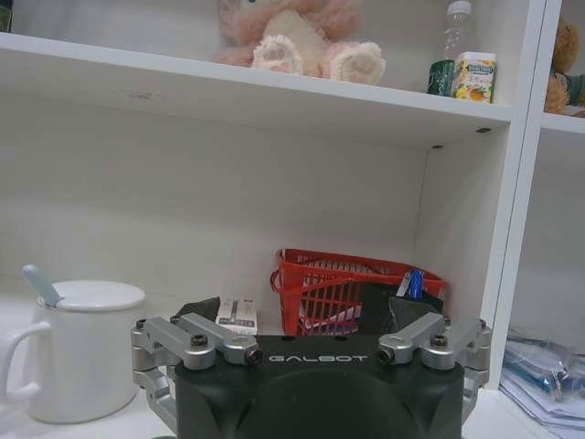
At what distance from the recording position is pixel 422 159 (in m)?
0.662

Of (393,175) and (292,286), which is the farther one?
(393,175)

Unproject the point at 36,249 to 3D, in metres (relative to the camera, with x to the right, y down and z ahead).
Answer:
(-0.461, 0.049, 0.649)

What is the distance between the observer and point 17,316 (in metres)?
0.482

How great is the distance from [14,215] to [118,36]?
1.232 feet

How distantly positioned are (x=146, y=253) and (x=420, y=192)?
520mm

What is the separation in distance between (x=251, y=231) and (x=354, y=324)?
257mm

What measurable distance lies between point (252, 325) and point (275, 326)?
7.8 cm

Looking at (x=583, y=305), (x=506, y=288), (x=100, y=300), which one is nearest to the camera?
(x=100, y=300)

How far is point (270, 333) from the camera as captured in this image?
537 millimetres

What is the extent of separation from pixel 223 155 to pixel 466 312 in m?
0.464

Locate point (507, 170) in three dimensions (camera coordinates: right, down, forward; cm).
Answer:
(26.5, -6.3, 42.7)

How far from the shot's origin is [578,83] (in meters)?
0.581

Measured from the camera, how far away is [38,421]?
0.280 metres

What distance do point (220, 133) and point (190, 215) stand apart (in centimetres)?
15.9

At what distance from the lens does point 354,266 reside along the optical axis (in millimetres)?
657

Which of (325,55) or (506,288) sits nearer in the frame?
(506,288)

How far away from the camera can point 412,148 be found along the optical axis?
2.139ft

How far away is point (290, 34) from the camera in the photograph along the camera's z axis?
20.94 inches

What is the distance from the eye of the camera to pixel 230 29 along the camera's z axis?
59.6cm

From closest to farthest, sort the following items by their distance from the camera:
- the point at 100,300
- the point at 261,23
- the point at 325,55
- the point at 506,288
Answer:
1. the point at 100,300
2. the point at 506,288
3. the point at 325,55
4. the point at 261,23

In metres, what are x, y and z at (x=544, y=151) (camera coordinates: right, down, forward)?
(0.390, -0.108, 0.537)

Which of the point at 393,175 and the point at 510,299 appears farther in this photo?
the point at 393,175
